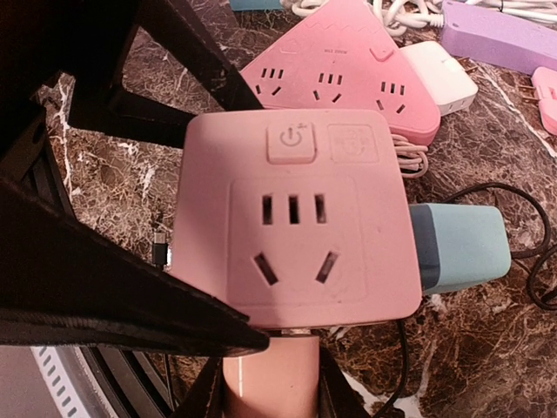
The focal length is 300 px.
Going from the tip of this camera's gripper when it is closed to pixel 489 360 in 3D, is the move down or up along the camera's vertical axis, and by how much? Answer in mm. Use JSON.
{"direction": "down", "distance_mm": 41}

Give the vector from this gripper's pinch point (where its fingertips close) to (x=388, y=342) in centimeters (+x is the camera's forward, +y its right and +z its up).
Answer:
(6.1, 6.9, -2.6)

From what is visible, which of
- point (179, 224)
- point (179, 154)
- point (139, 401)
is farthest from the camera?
point (179, 154)

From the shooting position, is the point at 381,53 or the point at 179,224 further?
the point at 381,53

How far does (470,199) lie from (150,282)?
19.9cm

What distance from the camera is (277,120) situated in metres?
0.079

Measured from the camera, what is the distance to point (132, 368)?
0.182m

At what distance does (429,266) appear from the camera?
77mm

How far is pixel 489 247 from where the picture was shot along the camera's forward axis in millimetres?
77

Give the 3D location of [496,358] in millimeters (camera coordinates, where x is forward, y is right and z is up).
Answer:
(132, 140, -92)

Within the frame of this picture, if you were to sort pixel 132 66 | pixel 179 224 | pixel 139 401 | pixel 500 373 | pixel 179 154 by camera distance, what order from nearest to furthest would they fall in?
pixel 179 224, pixel 500 373, pixel 139 401, pixel 179 154, pixel 132 66

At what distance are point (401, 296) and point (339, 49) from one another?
0.181m

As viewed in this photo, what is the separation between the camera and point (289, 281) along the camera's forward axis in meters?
0.064

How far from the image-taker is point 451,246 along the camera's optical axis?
78 mm

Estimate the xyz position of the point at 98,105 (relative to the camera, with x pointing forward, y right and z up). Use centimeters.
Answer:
(8.9, -6.1, 3.7)

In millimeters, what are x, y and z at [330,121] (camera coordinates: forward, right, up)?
(79, 16, 24)

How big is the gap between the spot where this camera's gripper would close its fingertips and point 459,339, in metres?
0.126

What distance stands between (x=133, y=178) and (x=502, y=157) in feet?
0.970

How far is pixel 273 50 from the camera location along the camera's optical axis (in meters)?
0.197

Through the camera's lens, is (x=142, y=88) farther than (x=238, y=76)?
Yes

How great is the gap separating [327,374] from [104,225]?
0.225m

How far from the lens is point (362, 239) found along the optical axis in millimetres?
66

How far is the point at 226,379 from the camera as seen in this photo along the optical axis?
2.75 inches

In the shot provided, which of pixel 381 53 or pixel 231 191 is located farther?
pixel 381 53

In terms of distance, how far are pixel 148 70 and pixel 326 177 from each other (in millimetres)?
299

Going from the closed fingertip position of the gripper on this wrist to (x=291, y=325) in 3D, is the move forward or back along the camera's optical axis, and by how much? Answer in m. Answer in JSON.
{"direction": "back", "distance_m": 0.033}

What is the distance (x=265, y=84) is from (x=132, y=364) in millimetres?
223
